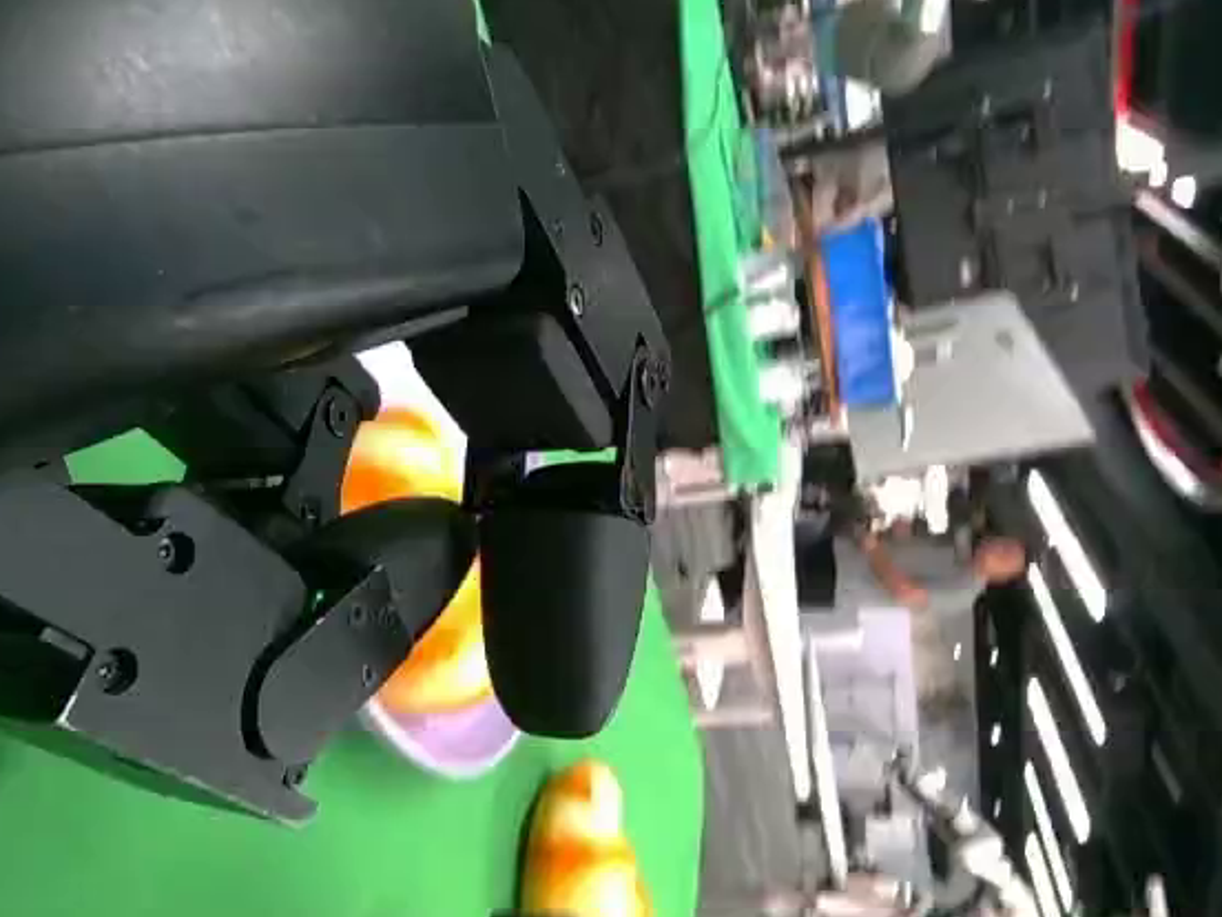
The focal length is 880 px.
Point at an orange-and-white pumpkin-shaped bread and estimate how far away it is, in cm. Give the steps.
Pixel: (581, 862)
Edges: (522, 896), (636, 866)
Size in pixels = √((636 − 522)² + (896 − 866)²) = 118 px
Actual size ≈ 5.3 cm
Distance from the camera = focal length × actual size / size in pixels = 880 × 5.3 / 118 = 39.5 cm
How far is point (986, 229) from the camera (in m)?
2.165
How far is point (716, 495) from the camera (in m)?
1.194
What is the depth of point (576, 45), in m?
0.936
